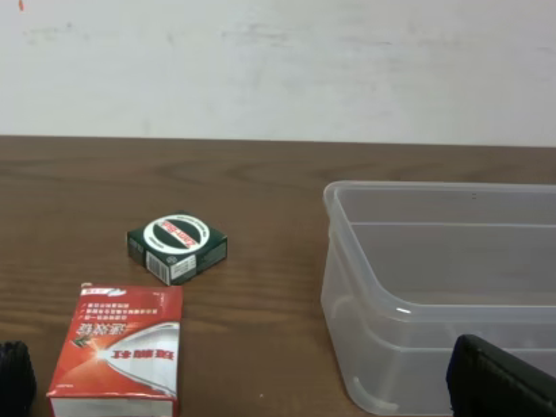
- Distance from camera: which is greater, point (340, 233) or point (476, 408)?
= point (340, 233)
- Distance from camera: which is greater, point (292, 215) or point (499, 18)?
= point (499, 18)
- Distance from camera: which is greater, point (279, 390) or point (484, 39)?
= point (484, 39)
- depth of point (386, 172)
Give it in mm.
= 575
